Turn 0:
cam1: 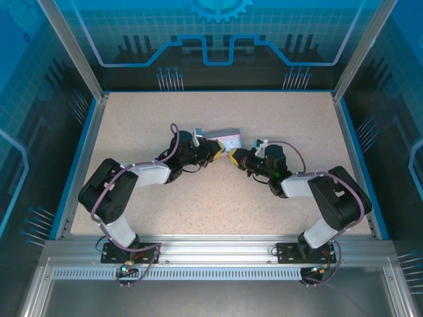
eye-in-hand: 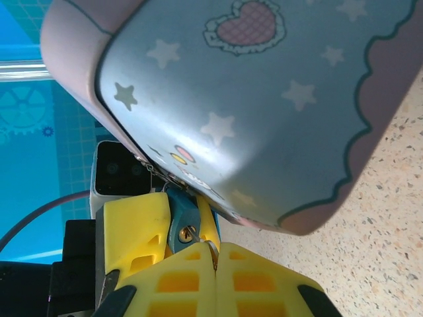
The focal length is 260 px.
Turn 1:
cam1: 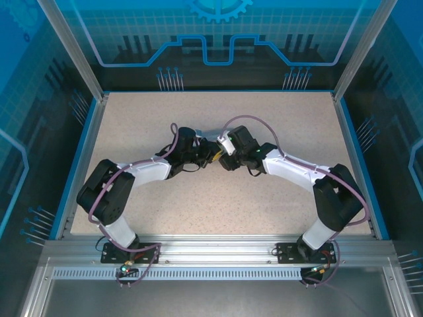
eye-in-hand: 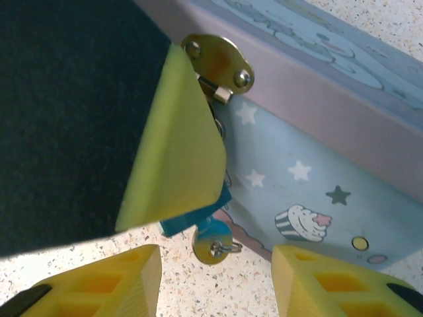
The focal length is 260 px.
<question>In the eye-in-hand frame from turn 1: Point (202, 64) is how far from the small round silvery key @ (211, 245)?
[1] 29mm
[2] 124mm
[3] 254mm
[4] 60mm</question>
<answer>4</answer>
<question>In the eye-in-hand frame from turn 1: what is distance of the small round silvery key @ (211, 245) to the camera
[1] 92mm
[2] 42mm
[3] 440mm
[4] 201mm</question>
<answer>1</answer>
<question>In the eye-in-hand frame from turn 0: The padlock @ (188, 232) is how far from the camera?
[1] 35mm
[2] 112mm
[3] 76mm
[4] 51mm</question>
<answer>2</answer>
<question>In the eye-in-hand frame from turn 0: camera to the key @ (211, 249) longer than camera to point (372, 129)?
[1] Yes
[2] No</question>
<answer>1</answer>
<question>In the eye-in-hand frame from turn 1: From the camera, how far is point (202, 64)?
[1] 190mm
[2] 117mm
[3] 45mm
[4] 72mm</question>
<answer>4</answer>
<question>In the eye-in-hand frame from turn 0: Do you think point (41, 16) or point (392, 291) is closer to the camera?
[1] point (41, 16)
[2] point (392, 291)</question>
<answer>2</answer>
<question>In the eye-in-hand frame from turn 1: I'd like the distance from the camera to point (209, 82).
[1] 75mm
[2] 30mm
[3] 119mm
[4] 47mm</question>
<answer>1</answer>
